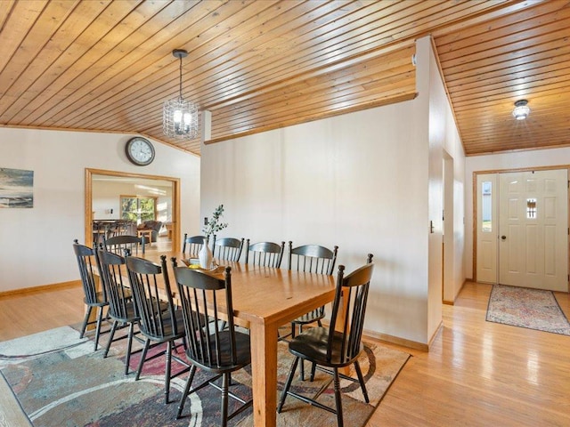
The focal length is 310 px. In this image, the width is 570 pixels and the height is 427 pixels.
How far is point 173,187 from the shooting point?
6.73 meters

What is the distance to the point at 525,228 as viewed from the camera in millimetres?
5156

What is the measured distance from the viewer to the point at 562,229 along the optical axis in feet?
16.0

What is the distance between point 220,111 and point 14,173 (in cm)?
318

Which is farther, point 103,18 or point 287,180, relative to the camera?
point 287,180

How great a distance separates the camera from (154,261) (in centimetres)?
320

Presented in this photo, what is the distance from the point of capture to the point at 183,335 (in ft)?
6.90

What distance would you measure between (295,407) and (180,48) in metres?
3.00

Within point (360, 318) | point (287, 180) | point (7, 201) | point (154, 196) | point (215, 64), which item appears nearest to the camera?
point (360, 318)

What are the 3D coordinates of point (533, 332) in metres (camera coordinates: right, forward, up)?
(2.56, 3.24, -1.23)

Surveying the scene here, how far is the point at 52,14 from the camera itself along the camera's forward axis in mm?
2203

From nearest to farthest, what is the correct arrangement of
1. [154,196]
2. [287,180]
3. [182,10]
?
[182,10], [287,180], [154,196]

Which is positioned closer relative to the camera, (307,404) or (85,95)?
(307,404)

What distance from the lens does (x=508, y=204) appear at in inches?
209

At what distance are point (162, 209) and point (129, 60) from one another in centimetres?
1117

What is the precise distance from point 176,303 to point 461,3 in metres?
2.90

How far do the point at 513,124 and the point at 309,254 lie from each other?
3639mm

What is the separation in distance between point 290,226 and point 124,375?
2167mm

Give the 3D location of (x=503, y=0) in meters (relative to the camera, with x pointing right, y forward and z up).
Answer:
(1.56, 2.24, 1.52)

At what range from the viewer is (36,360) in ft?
8.53

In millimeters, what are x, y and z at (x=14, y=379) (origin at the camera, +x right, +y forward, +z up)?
(-2003, 2324, -1231)

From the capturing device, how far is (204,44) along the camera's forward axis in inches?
108

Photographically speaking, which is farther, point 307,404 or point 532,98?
point 532,98
